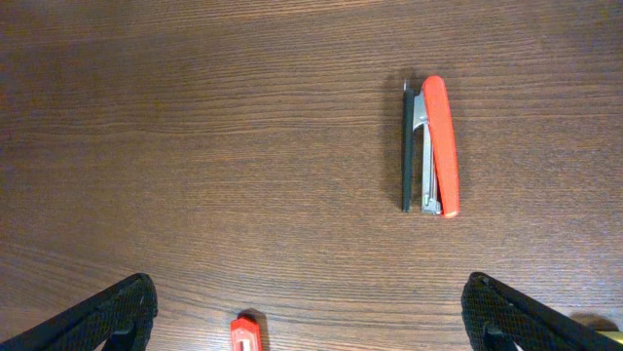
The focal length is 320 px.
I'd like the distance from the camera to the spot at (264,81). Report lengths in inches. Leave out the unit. 11.2
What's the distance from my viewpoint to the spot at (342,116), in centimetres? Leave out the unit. 26.7
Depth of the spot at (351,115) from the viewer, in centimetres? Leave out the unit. 26.5
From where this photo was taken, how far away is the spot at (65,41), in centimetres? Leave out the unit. 33.7
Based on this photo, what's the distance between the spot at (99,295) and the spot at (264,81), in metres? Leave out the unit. 0.237
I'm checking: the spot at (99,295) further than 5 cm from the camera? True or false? True.
